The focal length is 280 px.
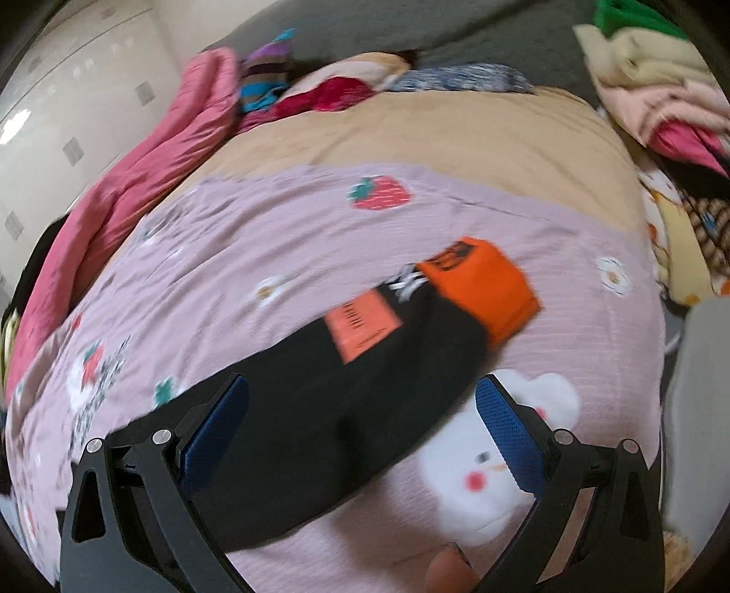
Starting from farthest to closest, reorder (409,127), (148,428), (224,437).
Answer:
1. (409,127)
2. (148,428)
3. (224,437)

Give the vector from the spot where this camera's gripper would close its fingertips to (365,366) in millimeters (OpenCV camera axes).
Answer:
(0, 2, 28)

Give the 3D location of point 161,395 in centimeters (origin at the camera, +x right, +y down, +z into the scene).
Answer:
(-18.5, 8.8, 19.6)

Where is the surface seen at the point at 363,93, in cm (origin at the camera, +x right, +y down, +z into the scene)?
(0.1, -56.8, 61.9)

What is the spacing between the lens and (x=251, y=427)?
0.150 meters

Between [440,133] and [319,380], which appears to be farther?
[440,133]

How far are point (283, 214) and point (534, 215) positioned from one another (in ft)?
0.825

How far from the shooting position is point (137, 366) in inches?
8.80

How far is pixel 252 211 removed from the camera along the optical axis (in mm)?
306

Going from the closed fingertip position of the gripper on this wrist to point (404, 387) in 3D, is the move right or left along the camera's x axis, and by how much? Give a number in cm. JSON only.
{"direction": "right", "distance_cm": 2.1}

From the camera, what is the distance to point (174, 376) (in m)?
0.203

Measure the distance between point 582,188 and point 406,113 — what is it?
1.286 ft

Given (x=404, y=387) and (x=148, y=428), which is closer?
(x=404, y=387)

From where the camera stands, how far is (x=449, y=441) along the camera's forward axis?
0.390ft

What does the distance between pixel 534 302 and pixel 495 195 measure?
0.131m

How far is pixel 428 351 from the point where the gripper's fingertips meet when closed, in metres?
0.039

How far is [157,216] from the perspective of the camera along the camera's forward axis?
0.474 meters

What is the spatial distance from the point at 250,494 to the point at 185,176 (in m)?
0.966

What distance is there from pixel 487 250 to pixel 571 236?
8.7cm

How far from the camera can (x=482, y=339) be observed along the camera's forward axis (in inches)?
5.40

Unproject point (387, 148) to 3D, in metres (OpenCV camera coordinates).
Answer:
(0.034, -0.215, 0.355)

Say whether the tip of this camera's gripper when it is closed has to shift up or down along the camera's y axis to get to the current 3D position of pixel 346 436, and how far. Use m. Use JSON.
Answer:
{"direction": "down", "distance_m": 0.034}

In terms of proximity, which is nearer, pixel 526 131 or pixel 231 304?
pixel 231 304

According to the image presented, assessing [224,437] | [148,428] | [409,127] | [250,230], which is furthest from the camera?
[409,127]

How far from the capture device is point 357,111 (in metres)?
0.553

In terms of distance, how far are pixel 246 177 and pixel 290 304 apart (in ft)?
1.175

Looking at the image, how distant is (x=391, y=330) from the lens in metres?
0.169
